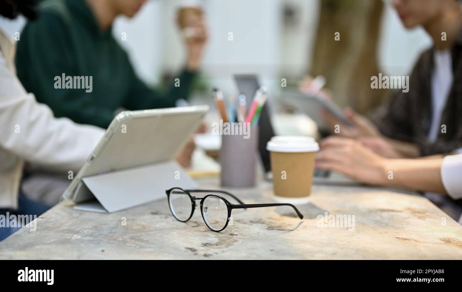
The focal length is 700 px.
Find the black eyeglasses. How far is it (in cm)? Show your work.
Pixel: (209, 207)
Endpoints: (169, 203), (302, 215)
Apparent size = √((302 − 169)² + (215 − 203)²) = 134 px
True size ≈ 18.2 cm
Depth = focal length × true size / apparent size = 700 × 18.2 / 134 = 95.1 cm
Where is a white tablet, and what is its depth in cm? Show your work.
Pixel: (135, 151)
Endpoints: (64, 199), (205, 105)
Apparent size = √((205 − 64)² + (199 − 105)²) = 169 px
True size ≈ 25.6 cm
Depth = focal length × true size / apparent size = 700 × 25.6 / 169 = 106.0 cm
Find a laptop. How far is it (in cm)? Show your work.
Pixel: (269, 132)
Endpoints: (234, 75), (320, 183)
Apparent size = √((320 − 234)² + (183 − 75)²) = 138 px
True size ≈ 26.0 cm
Depth = focal length × true size / apparent size = 700 × 26.0 / 138 = 131.9 cm
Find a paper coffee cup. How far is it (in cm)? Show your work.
Pixel: (292, 167)
Endpoints: (292, 136), (293, 203)
Apparent size = √((293 − 292)² + (203 − 136)²) = 67 px
True size ≈ 10.4 cm
Depth = focal length × true size / apparent size = 700 × 10.4 / 67 = 108.7 cm
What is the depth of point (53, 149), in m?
1.131
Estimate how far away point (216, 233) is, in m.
0.917
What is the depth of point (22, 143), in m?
1.110
